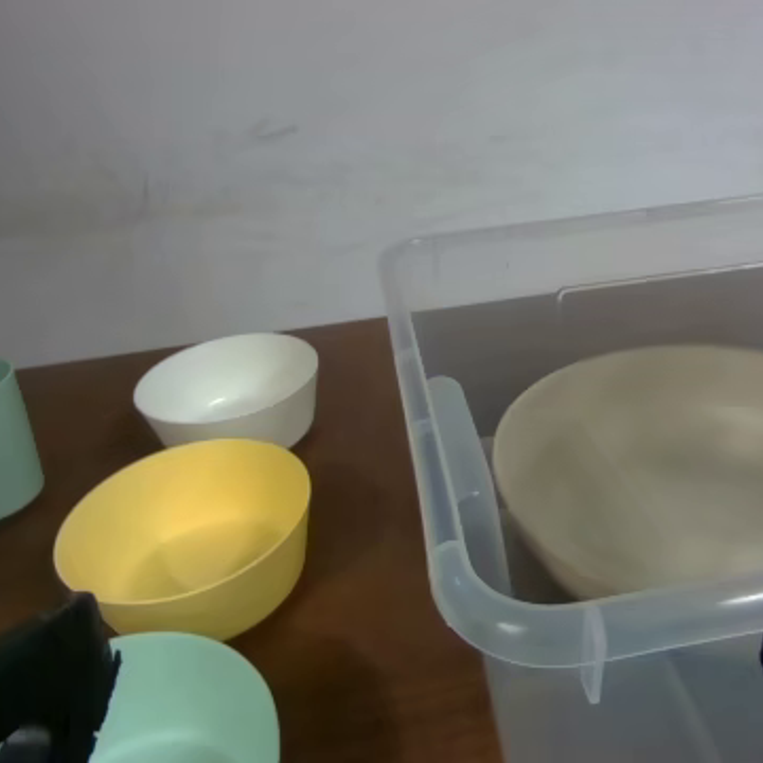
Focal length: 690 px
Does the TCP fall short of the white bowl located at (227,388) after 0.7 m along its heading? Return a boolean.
False

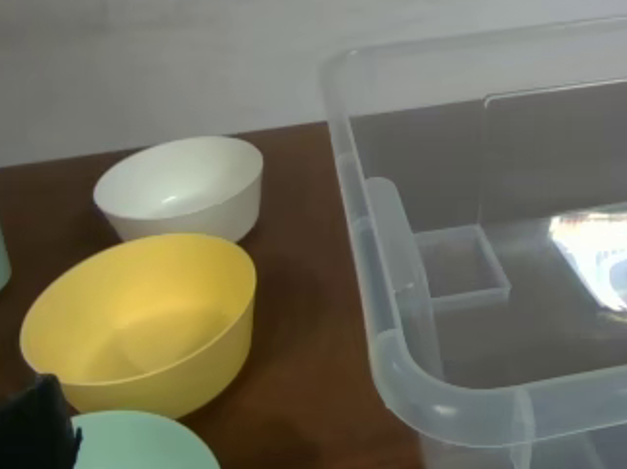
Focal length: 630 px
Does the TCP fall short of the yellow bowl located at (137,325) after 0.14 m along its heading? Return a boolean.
True

